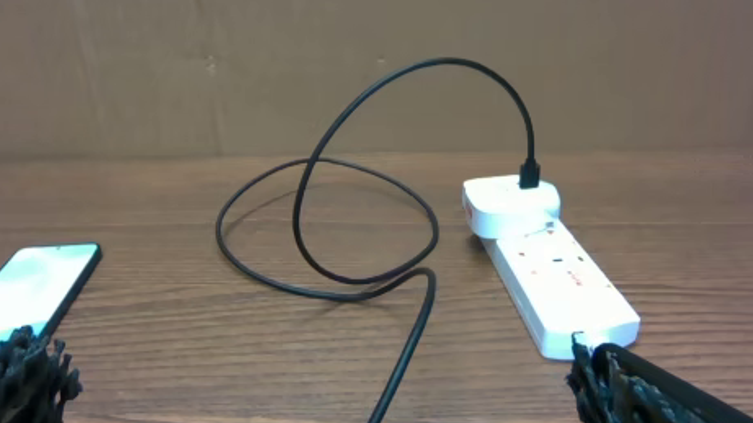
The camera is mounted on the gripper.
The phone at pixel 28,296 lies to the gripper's left.
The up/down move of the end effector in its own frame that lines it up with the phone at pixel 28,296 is 178 millimeters down.
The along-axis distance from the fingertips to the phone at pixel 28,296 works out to 250 millimeters.
